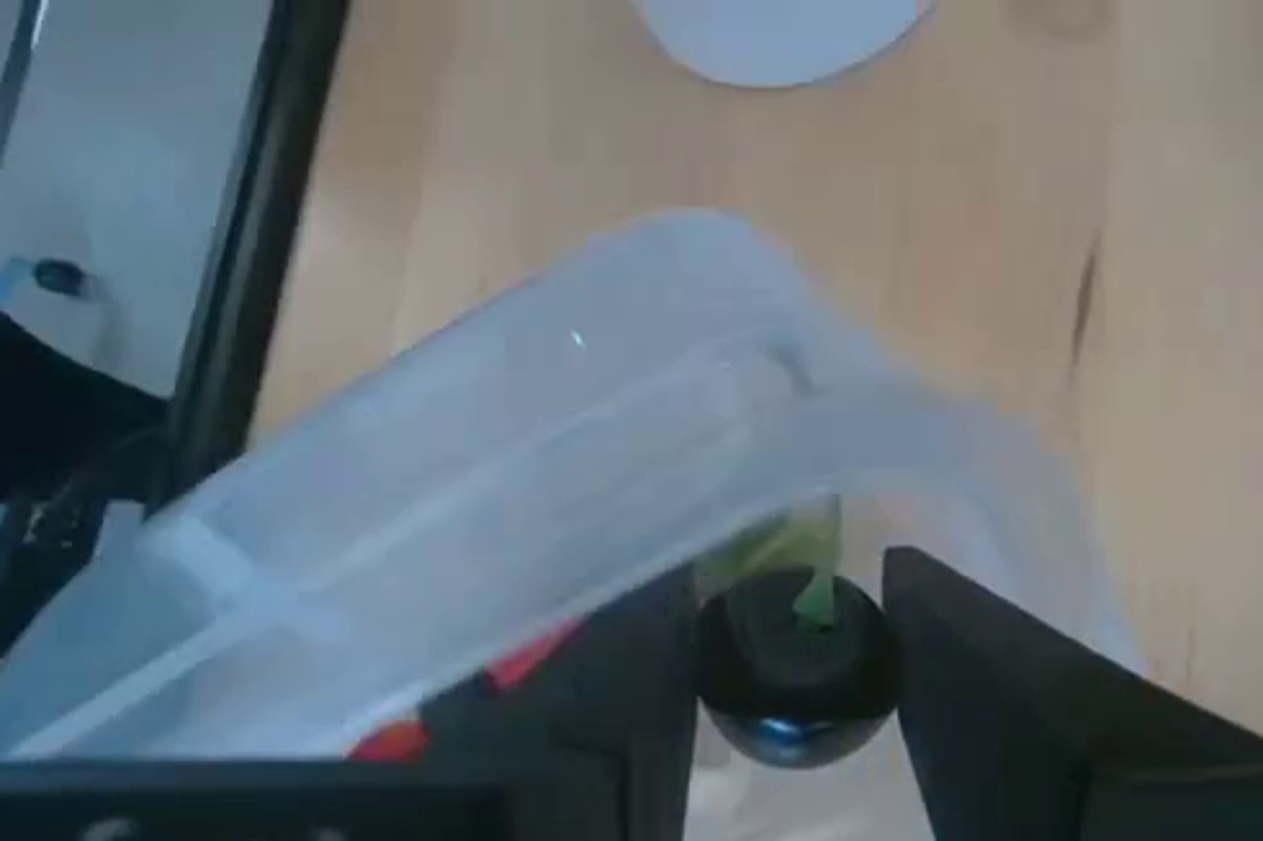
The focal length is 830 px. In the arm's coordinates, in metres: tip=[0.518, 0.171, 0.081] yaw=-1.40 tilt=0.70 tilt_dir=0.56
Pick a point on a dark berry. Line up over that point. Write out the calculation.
Dark berry: pixel (793, 662)
Spot straight below the gripper: (786, 599)
Gap right in the image ~ 0.004 m
Gap up in the image ~ -0.009 m
Image right, in the arm's axes = (cos(yaw), sin(yaw)) = (cos(-1.40), sin(-1.40)) = (0.170, -0.985)
Image up, in the arm's axes = (-sin(yaw), cos(yaw)) = (0.985, 0.170)
Move = gap right * image right + gap up * image up = 0.004 * (0.170, -0.985) + (-0.009) * (0.985, 0.170) = (-0.008, -0.005) m
Target = tip + move = (0.518, 0.171) + (-0.008, -0.005) = (0.510, 0.166) m
Length of the move = sqrt((-0.008)**2 + (-0.005)**2) = 0.009 m
Already lined up (within 0.02 m)? 0.009 < 0.02, so yes
